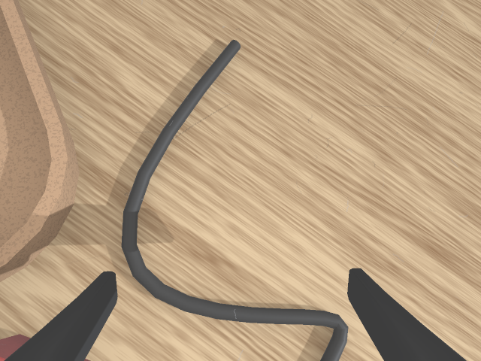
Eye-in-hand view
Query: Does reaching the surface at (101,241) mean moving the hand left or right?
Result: Left for the surface at (101,241).
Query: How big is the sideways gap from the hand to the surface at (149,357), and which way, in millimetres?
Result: Probably 36 millimetres to the left.
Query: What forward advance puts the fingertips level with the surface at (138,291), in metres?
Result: The surface at (138,291): 0.026 metres.
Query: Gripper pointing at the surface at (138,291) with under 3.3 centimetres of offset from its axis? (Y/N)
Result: N
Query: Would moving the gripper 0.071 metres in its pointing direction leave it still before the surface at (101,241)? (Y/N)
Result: N
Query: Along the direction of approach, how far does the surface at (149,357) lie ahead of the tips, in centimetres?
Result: Estimated 1.3 centimetres.
